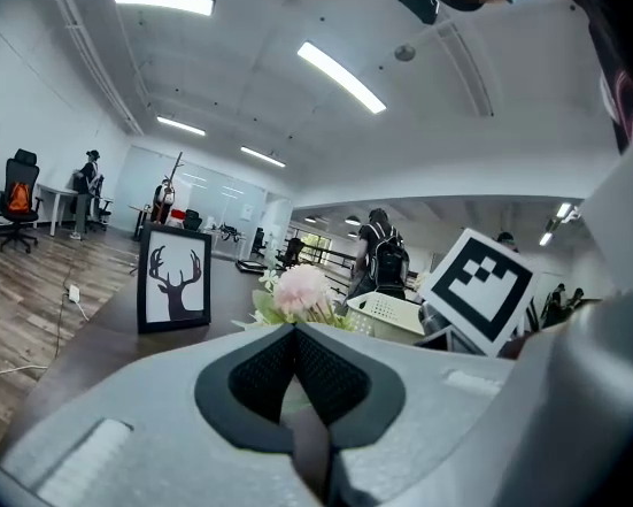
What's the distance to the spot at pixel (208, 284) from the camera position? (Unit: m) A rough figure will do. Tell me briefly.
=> Looks like 0.3 m.
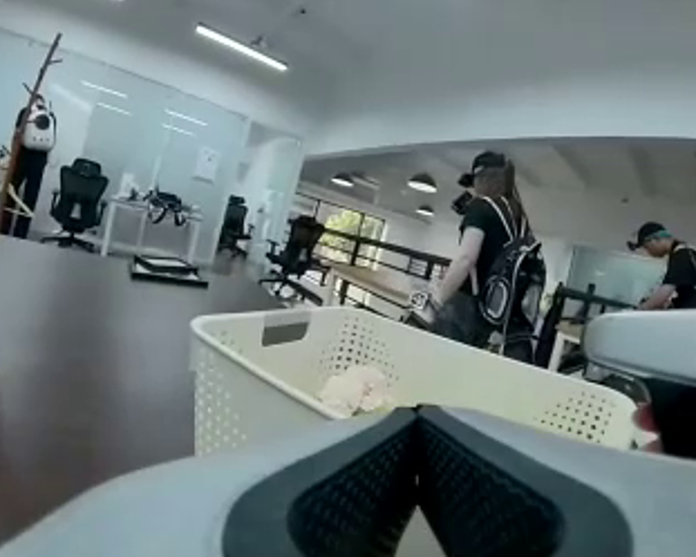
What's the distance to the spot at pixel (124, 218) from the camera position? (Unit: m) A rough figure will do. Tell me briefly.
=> Looks like 3.5 m.
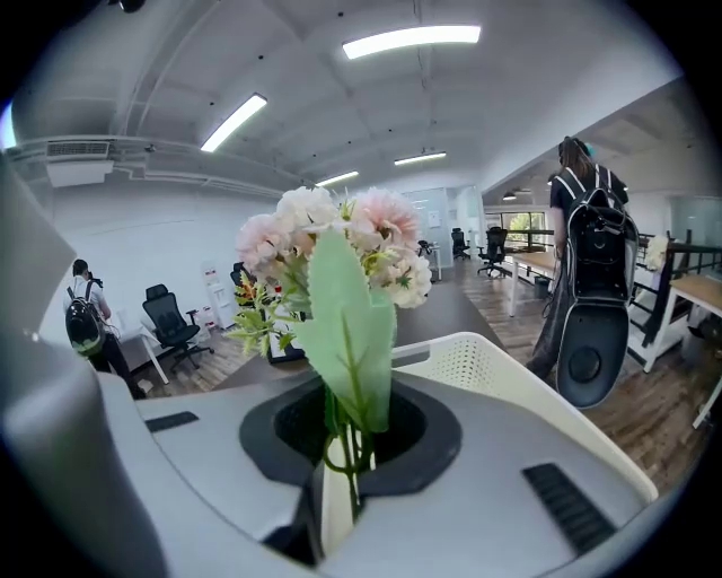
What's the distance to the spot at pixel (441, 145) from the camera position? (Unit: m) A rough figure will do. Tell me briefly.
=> Looks like 3.4 m.
